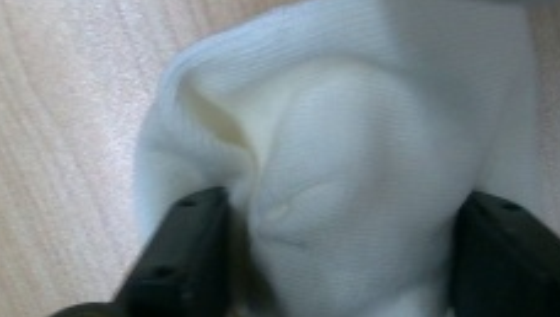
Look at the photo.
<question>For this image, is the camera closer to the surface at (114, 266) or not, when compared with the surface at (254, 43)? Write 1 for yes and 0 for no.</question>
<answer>0</answer>
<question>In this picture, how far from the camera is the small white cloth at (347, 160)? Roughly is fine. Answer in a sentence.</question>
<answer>It's roughly 3 inches from the lens.</answer>
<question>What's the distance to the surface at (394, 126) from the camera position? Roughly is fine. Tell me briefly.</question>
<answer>3 inches or so.</answer>
